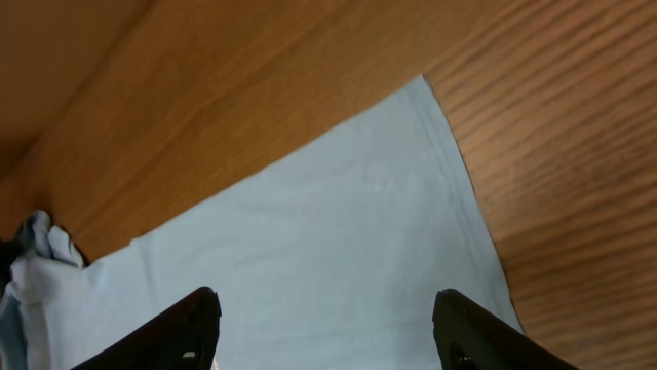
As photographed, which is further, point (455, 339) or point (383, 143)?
point (383, 143)

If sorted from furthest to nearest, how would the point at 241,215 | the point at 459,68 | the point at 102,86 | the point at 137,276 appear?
the point at 102,86, the point at 137,276, the point at 241,215, the point at 459,68

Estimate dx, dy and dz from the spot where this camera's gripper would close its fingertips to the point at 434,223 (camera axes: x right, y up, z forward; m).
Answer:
(0.075, 0.008, 0.133)

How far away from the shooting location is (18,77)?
0.383 metres

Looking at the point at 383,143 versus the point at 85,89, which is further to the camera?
the point at 85,89

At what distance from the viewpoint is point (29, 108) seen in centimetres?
42.9

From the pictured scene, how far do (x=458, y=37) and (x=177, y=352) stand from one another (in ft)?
0.781

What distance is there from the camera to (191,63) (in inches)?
13.37

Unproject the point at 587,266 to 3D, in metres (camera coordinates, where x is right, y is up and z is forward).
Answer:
(0.150, -0.048, 0.189)

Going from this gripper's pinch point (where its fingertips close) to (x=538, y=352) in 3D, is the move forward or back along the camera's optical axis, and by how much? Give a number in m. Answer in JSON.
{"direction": "back", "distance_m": 0.036}

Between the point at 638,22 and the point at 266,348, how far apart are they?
0.337 metres

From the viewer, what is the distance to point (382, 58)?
248mm

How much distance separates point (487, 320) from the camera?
0.071 meters

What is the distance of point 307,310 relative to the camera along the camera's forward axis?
0.269 meters

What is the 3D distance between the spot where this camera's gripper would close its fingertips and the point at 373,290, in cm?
16.0

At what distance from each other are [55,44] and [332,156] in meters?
0.349

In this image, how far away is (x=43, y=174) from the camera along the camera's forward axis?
0.466 meters

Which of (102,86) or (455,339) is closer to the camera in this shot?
(455,339)

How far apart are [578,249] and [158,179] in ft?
1.204

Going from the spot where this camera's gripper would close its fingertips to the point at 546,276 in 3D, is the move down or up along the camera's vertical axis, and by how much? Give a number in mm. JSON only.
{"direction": "down", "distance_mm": 21}

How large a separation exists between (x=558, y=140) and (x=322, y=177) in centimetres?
15.9

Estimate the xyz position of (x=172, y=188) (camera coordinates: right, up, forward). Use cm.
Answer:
(-15.8, -0.5, 34.5)

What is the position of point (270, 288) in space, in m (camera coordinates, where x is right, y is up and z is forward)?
(-0.047, -0.090, 0.286)

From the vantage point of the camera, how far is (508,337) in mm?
64

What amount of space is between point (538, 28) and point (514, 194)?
104 mm

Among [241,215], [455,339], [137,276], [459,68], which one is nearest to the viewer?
[455,339]

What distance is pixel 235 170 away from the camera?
1.011 feet
